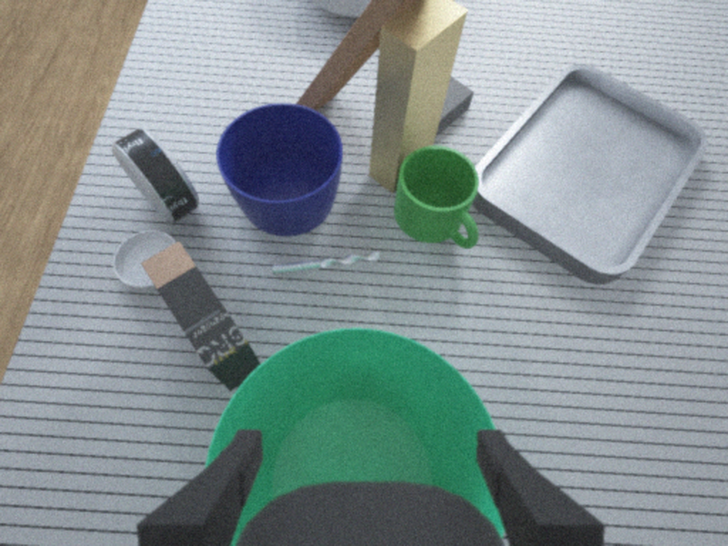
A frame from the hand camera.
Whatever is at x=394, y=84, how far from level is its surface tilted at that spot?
90°
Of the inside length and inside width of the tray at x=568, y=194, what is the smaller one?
16 centimetres
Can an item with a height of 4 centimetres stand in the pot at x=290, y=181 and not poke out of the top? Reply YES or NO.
YES
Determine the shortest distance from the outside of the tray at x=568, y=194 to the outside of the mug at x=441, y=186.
1 centimetre
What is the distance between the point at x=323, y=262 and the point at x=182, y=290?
14 centimetres
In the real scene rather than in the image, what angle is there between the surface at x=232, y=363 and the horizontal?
89°
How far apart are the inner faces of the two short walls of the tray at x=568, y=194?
22 centimetres
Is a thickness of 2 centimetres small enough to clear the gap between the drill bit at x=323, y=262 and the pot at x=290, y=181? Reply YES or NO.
YES
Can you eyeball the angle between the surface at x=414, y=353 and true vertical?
3°
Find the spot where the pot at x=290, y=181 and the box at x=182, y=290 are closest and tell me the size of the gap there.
6 centimetres
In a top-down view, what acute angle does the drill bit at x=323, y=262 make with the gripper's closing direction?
10°
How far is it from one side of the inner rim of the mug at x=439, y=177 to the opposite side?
7 centimetres
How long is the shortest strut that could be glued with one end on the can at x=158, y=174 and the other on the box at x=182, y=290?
5 centimetres
